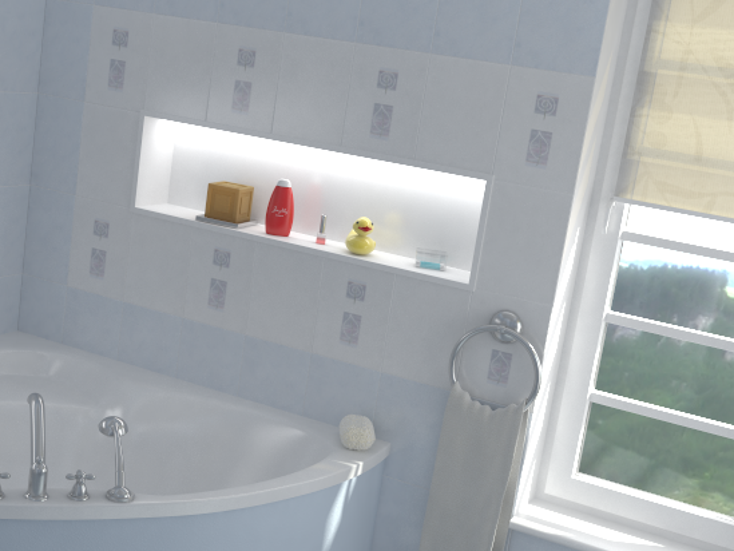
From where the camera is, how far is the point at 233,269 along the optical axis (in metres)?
3.95

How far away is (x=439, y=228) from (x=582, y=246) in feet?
1.52

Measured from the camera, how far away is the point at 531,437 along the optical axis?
142 inches

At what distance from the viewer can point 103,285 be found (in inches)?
165

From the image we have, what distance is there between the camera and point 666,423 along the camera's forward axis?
3.61 m

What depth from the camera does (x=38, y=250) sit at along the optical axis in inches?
169

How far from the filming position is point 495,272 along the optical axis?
11.7 feet

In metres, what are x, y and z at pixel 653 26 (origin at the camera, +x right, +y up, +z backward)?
(0.82, 0.72, -3.46)

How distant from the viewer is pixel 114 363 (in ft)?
13.7

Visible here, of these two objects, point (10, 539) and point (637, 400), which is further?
point (637, 400)

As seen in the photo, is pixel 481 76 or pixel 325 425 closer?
pixel 481 76

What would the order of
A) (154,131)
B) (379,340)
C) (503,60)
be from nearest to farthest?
(503,60)
(379,340)
(154,131)

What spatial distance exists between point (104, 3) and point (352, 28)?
0.95 meters

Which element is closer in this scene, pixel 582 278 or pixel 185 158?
pixel 582 278

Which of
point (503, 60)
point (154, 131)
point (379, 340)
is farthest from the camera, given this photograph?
point (154, 131)

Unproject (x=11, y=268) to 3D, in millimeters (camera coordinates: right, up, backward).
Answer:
(-1298, 27, -4280)

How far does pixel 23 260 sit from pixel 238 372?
981mm

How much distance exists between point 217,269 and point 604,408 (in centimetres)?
134

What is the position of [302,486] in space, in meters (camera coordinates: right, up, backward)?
(-0.18, -0.60, -3.34)

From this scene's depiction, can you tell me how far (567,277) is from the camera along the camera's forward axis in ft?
11.7

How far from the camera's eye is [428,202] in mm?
3836

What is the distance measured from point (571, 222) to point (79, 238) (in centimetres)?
178

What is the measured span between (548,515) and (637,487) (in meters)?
0.28
